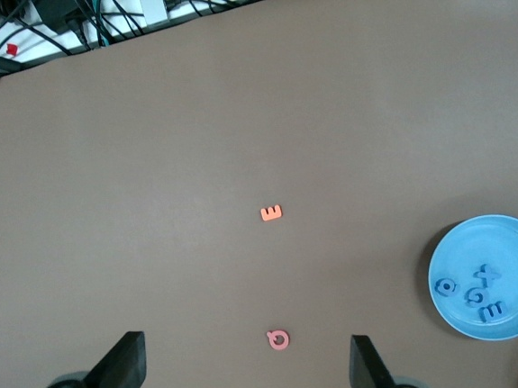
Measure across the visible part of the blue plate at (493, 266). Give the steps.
Actual span ≈ 19.6 cm
Opposite edges: (492, 215), (492, 339)
Span in pixels = 339 − 215 = 124 px
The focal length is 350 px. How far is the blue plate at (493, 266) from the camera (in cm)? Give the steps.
Depth = focal length × actual span / span in pixels = 350 × 19.6 / 124 = 55.3 cm
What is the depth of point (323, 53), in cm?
57.6
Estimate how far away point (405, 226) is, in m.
0.572
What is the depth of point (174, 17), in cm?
59.3
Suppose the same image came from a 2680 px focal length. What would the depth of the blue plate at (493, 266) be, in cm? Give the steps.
Depth = focal length × actual span / span in pixels = 2680 × 19.6 / 124 = 423.6 cm
